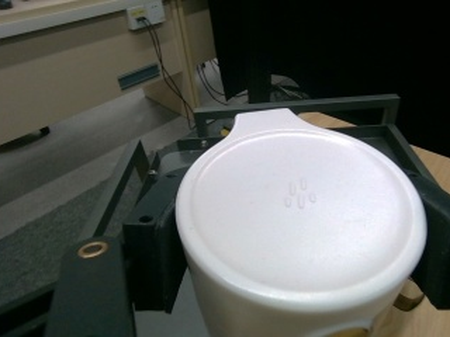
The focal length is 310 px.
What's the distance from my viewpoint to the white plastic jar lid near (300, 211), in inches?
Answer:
2.8 in.
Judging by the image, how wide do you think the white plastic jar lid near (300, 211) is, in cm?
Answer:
5.8 cm.
